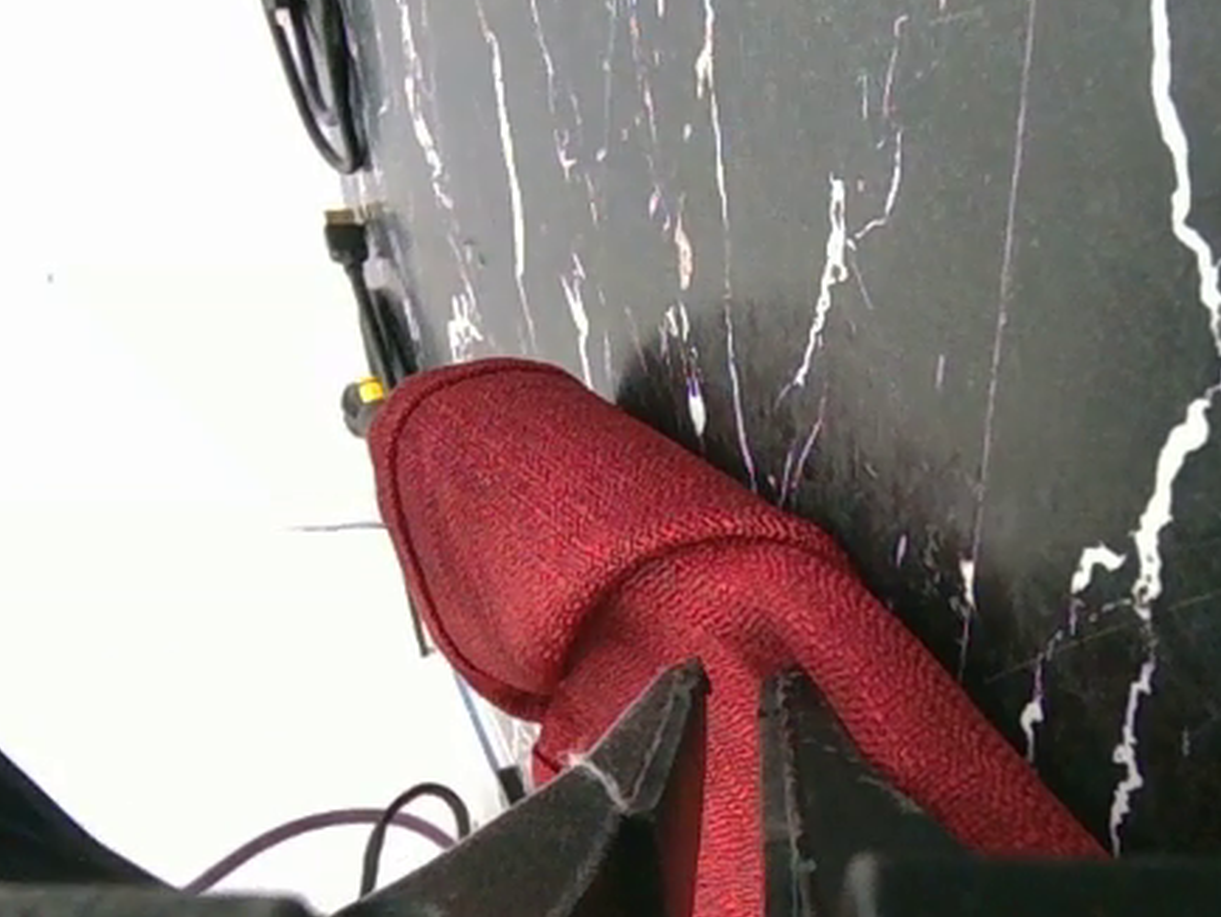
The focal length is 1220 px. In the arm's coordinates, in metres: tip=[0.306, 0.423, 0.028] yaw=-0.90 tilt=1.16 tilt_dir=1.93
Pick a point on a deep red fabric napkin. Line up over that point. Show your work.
Deep red fabric napkin: at (600, 563)
Spot straight below the gripper: (725, 691)
Gap right in the image ≈ -0.017 m
Gap up in the image ≈ 0.011 m
Image right, in the arm's axes = (cos(yaw), sin(yaw)) = (cos(-0.90), sin(-0.90)) = (0.622, -0.783)
Image up, in the arm's axes = (-sin(yaw), cos(yaw)) = (0.783, 0.622)
Move = gap right × image right + gap up × image up = -0.017 × (0.622, -0.783) + 0.011 × (0.783, 0.622) = (-0.002, 0.020) m
Goal = tip + move = (0.306, 0.423) + (-0.002, 0.020) = (0.304, 0.443) m
Length of the move = √((-0.002)² + 0.020²) = 0.02010 m
Lined up before moving (within 0.02 m)? 0.02010 ≥ 0.02, so no
